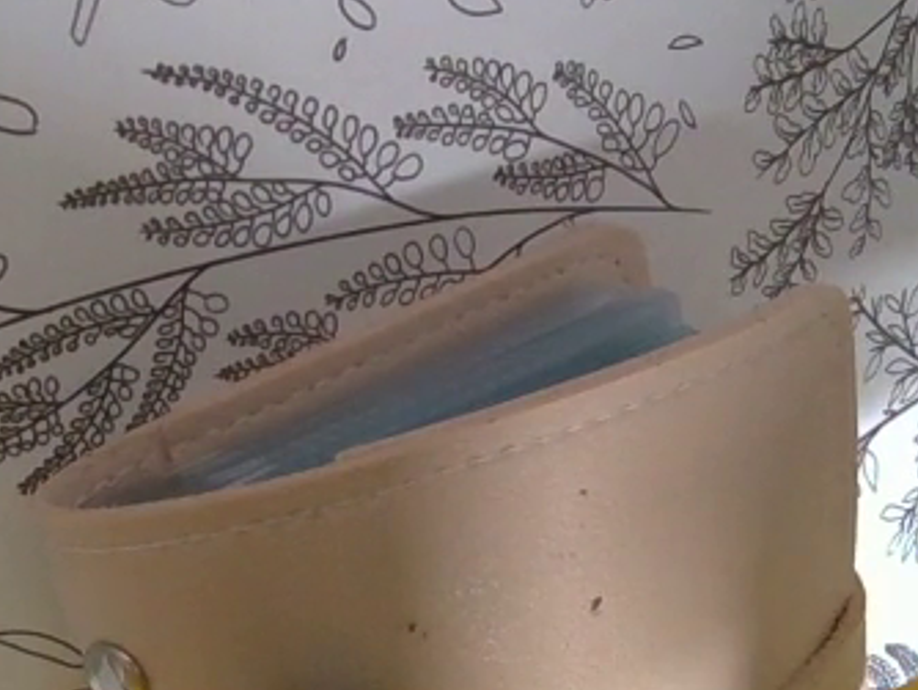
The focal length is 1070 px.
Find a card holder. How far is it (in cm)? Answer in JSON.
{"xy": [600, 562], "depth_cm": 9.4}
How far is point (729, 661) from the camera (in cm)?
10.3
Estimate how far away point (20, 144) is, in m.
0.091
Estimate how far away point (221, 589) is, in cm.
8.8
